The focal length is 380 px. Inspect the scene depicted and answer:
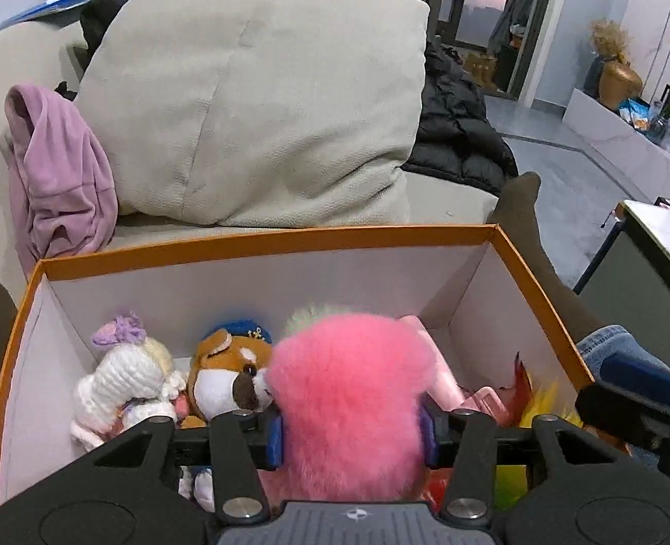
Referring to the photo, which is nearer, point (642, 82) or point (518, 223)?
point (518, 223)

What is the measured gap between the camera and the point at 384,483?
0.095 metres

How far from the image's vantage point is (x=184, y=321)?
0.236m

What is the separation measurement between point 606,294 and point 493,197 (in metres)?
0.452

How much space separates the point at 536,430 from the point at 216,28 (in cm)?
47.3

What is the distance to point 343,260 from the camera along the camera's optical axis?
23.4 centimetres

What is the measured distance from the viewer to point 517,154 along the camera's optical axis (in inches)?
68.99

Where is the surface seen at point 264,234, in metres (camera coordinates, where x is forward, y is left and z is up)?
(0.206, 0.038, 0.021)

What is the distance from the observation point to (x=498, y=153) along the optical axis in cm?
55.3

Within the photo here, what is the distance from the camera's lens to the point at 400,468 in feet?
0.318

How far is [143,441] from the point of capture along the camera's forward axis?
0.263 ft

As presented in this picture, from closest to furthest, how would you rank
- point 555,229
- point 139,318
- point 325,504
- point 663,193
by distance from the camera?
point 325,504, point 139,318, point 555,229, point 663,193

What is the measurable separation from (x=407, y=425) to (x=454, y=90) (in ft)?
1.920

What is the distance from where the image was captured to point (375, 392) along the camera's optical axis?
109 millimetres

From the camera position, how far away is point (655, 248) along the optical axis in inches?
22.09

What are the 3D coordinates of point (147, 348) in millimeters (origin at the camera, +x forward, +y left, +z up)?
(207, 114, -44)

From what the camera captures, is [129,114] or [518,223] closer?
[129,114]

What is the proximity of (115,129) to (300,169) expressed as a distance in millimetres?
208

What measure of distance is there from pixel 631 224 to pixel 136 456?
2.897 feet

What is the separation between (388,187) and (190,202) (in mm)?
210

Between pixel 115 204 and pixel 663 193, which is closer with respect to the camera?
pixel 115 204

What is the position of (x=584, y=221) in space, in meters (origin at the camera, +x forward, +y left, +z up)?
(1.383, -1.068, 0.243)

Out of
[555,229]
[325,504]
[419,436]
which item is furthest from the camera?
[555,229]
